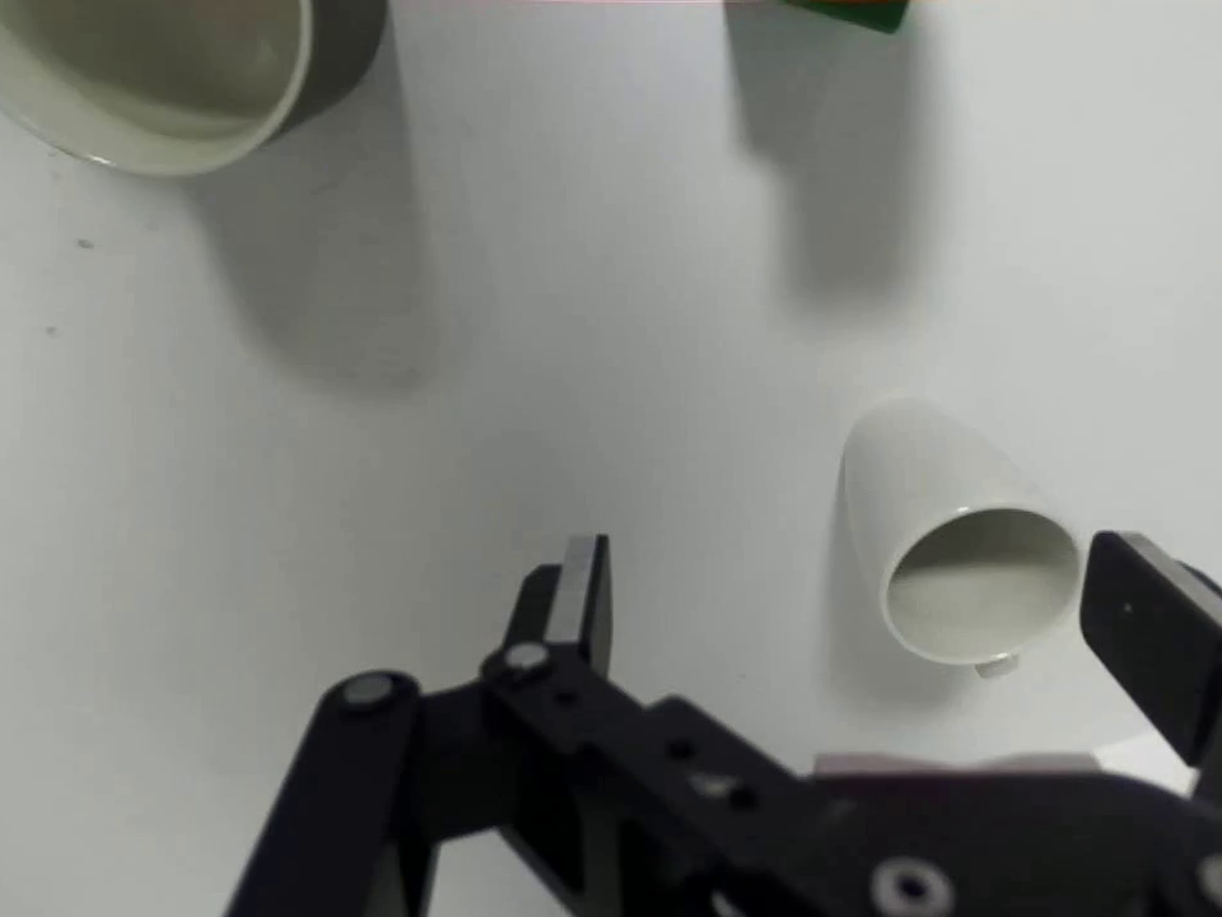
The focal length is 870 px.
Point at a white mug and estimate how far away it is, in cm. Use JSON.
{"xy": [965, 543], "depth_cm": 36.2}
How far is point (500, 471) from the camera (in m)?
0.377
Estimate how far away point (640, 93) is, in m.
0.307
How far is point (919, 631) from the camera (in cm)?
31.8
